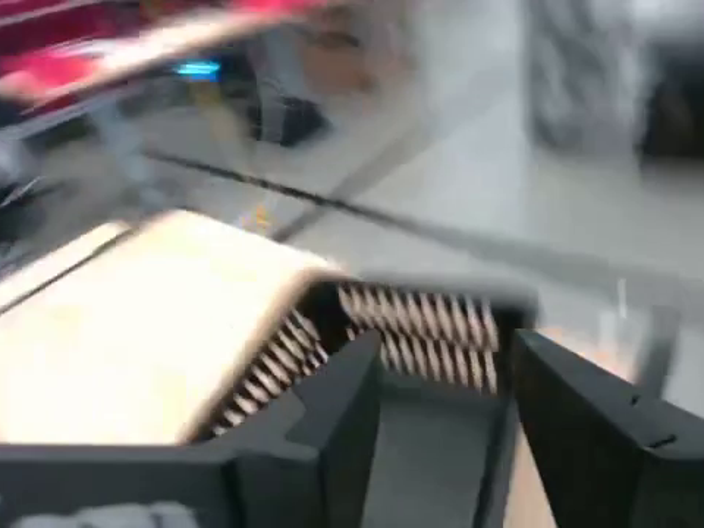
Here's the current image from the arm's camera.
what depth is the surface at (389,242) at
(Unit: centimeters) Depth: 208.9 centimeters.
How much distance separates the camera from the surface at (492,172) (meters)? Depth: 2.427 meters.
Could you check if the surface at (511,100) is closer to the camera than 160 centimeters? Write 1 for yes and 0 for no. 0
